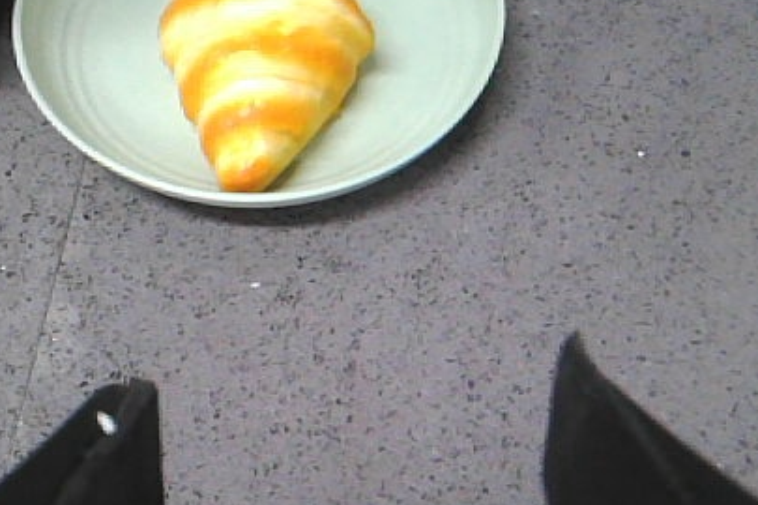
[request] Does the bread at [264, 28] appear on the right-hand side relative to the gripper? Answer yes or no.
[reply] no
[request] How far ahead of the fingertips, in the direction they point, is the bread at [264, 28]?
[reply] approximately 9.3in
